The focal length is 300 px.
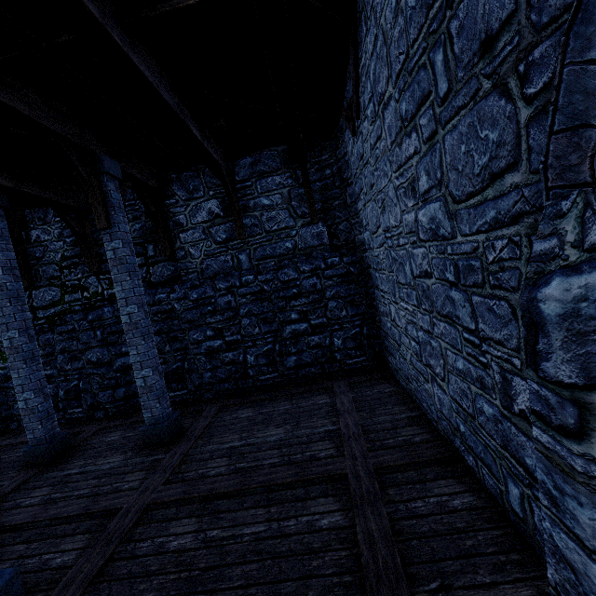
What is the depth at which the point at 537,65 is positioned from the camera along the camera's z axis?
4.83 ft

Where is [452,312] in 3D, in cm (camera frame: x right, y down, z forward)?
(157, 15, 303)

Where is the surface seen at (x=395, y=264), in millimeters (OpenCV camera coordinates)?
(1560, -530, 4777)

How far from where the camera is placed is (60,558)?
332 cm

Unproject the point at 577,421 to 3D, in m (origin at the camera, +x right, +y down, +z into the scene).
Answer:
(1.29, 0.57, 1.38)

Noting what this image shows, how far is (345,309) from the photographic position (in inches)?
289

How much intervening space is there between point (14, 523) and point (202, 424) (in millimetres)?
2837

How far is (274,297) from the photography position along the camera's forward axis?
7516 mm

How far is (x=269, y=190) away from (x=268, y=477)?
6371mm

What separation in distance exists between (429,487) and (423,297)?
2.14 metres

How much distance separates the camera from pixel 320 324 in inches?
292

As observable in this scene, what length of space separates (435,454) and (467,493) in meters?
0.64

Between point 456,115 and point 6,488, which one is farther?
point 6,488

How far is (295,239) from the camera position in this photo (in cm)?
772

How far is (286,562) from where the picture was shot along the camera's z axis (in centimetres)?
272

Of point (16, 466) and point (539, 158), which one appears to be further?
point (16, 466)

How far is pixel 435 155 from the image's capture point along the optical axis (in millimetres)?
2705

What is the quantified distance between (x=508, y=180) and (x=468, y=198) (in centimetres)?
48

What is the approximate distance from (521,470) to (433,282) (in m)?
1.85

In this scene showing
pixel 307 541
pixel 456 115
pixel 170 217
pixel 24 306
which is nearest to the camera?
pixel 456 115

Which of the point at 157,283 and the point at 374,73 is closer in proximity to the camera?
the point at 374,73

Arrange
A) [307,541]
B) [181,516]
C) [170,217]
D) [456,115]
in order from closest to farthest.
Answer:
[456,115] → [307,541] → [181,516] → [170,217]

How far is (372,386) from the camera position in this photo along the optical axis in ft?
20.6
